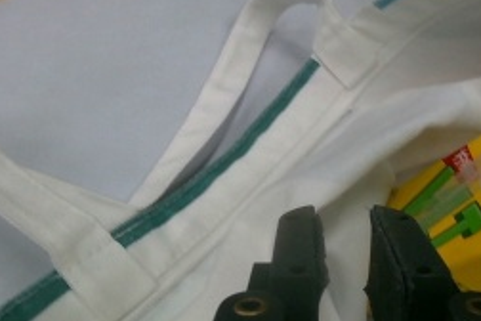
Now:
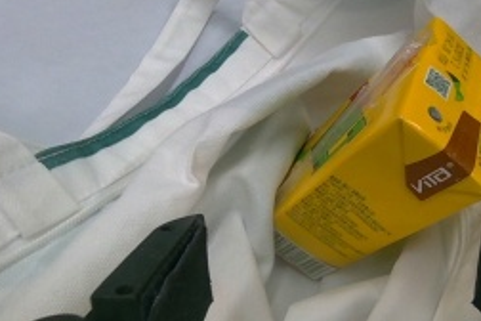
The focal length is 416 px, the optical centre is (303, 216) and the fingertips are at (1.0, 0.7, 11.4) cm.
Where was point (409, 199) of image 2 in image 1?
out of view
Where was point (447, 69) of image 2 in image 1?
out of view
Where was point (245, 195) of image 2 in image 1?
[335, 276]
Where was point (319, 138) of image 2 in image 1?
[411, 202]
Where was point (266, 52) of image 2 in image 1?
[338, 83]
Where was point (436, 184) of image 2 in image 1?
out of view
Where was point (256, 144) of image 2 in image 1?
[343, 209]
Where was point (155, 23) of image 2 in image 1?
[212, 46]
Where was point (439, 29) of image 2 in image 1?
out of view
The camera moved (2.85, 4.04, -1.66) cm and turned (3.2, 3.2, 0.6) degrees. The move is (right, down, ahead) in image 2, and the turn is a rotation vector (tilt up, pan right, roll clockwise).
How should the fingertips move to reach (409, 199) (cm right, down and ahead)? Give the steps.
In image 1: out of view, so can't triangulate
Depth by eye: about 14.4 cm
Right of the camera = (x - centre x) * depth / focal length = (409 - 303) * 14.4 / 416 = 3.7 cm
Down from the camera = (y - centre y) * depth / focal length = (199 - 216) * 14.4 / 416 = -0.6 cm
Offset = (right, down, depth) - fingertips = (3.7, -0.6, 14.4) - (1.0, 0.7, 11.4) = (2.7, -1.3, 3.0) cm
Between the fingers? no
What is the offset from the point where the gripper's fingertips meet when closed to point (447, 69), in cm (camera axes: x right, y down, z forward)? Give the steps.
In image 1: out of view, so can't triangulate
Depth by eye: about 14.4 cm
Right of the camera = (x - centre x) * depth / focal length = (447 - 303) * 14.4 / 416 = 5.0 cm
Down from the camera = (y - centre y) * depth / focal length = (69 - 216) * 14.4 / 416 = -5.1 cm
Offset = (right, down, depth) - fingertips = (5.0, -5.1, 14.4) - (1.0, 0.7, 11.4) = (4.0, -5.8, 3.0) cm
Between the fingers? no
